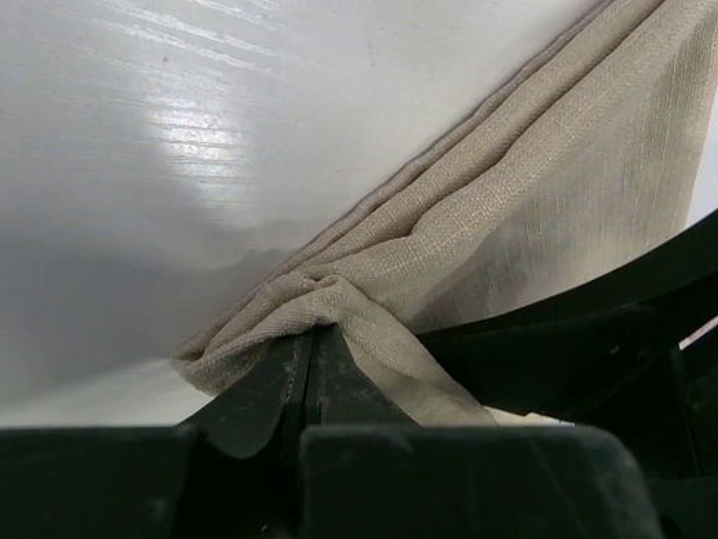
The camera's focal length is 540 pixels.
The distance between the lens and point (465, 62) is 135 mm.
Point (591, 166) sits 193 mm from the camera.
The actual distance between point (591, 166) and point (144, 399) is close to 164 mm.
